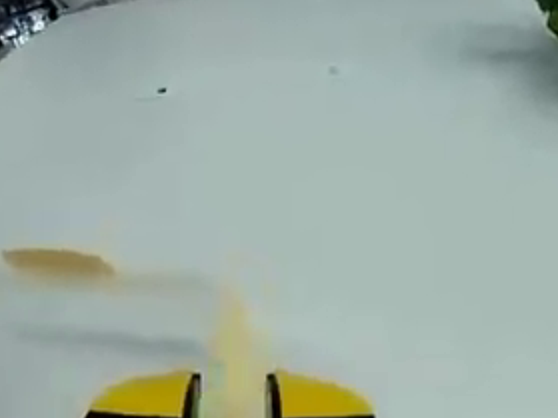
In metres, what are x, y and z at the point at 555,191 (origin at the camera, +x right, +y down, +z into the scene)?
(0.237, -0.009, 0.303)

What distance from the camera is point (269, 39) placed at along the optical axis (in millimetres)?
605

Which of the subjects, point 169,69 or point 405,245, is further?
point 169,69

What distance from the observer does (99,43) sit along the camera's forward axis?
716 mm

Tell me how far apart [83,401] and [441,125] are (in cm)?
38.0

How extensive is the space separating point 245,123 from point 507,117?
0.279 m

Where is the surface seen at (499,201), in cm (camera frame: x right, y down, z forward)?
(17.6, -0.2, 30.2)

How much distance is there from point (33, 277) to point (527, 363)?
34.3 centimetres

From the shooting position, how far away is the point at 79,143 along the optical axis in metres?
0.424

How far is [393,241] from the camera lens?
11.28 inches

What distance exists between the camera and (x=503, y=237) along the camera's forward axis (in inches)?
10.86

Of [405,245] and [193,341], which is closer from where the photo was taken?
[193,341]

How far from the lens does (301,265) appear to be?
0.277 m

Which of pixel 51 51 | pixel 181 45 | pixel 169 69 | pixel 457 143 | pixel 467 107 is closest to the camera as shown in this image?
pixel 457 143

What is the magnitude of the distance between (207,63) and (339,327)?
1.429 feet

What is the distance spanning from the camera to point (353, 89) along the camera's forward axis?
45.9 centimetres

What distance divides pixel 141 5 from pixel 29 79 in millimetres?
437

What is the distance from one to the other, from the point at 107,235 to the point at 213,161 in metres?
0.118

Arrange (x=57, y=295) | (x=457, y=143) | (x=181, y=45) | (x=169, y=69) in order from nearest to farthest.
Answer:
(x=57, y=295), (x=457, y=143), (x=169, y=69), (x=181, y=45)

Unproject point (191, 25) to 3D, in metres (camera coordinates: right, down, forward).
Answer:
(-0.159, -0.342, 0.716)

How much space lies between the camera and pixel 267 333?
0.789 ft

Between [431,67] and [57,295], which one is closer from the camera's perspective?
[57,295]

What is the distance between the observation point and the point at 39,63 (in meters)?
0.684
